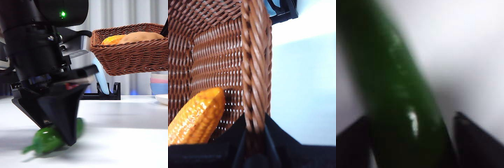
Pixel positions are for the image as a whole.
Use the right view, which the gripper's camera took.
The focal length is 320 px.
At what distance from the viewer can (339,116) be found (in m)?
0.152

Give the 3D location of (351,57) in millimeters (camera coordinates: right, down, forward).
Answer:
(-26, -10, 120)

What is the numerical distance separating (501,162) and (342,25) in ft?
0.245

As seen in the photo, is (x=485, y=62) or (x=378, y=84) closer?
(x=378, y=84)

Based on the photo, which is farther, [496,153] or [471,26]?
[471,26]

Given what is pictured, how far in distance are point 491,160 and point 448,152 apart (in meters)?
0.027

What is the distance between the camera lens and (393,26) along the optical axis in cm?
12.4

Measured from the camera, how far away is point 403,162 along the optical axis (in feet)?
0.369

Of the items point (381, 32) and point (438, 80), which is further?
point (438, 80)

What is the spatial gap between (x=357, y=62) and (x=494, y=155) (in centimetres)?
5.8

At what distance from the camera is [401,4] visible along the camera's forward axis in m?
0.148

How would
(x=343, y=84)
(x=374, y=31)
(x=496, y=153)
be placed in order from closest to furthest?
(x=496, y=153), (x=374, y=31), (x=343, y=84)

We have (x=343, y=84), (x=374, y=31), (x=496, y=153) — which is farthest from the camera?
(x=343, y=84)

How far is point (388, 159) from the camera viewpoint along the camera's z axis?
0.376ft

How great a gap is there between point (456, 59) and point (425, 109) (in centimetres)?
4.6

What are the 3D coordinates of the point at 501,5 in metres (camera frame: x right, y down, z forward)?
(0.040, -0.038, 0.153)

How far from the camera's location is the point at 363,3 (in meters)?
0.121

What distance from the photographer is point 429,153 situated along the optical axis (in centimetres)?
11.3

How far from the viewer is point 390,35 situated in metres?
0.120

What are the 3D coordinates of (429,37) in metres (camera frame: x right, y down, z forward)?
(0.005, -0.022, 0.151)

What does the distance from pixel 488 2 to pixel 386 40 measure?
0.061 metres

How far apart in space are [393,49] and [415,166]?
0.043 m

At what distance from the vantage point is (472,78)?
156 mm
